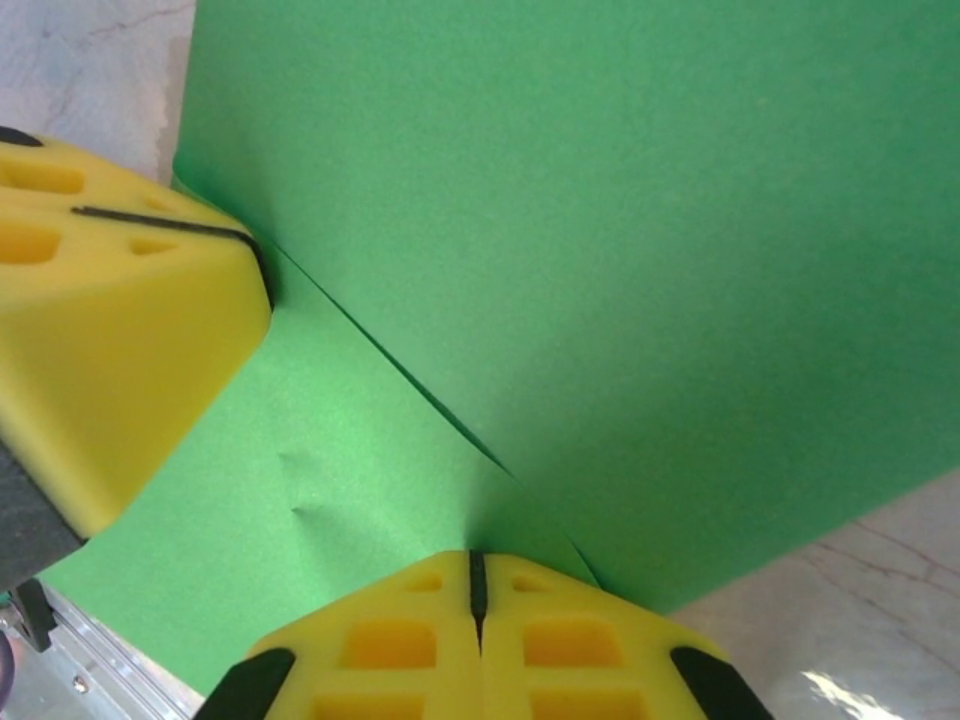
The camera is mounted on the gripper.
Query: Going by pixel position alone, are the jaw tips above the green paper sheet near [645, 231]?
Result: no
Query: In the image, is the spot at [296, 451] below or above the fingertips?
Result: above
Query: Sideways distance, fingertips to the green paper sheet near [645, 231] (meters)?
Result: right: 0.016
